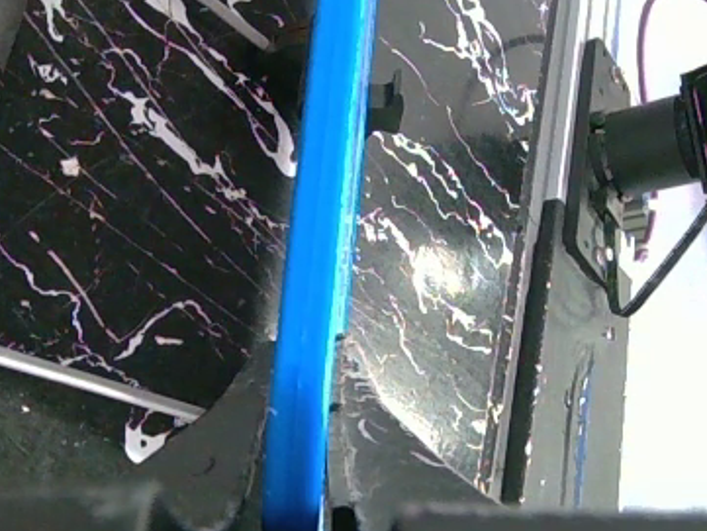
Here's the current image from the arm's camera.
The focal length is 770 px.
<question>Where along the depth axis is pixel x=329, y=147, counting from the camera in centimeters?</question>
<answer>8.4</answer>
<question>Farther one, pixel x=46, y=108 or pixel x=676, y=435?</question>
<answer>pixel x=676, y=435</answer>
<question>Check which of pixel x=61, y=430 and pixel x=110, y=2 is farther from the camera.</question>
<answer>pixel x=110, y=2</answer>
